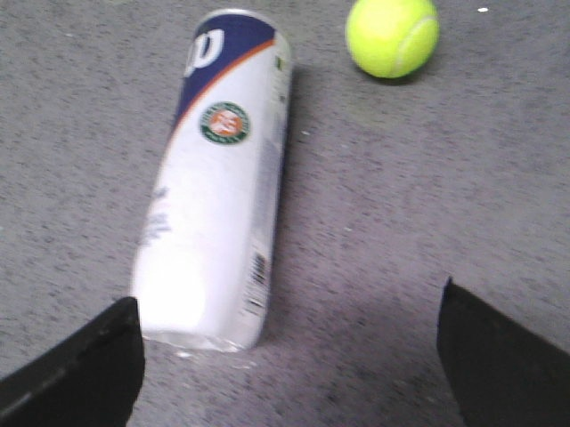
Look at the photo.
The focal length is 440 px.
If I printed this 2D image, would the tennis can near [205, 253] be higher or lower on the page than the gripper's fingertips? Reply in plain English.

In the 2D image, the tennis can near [205, 253] appears higher than the gripper's fingertips.

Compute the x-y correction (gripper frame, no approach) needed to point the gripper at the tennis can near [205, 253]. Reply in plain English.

Move 4.3 cm left and 3.1 cm down.

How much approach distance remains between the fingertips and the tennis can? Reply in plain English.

That'd be 10.1 cm.

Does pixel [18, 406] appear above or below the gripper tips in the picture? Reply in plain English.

Pixel [18, 406] appears below the gripper tips in the picture.

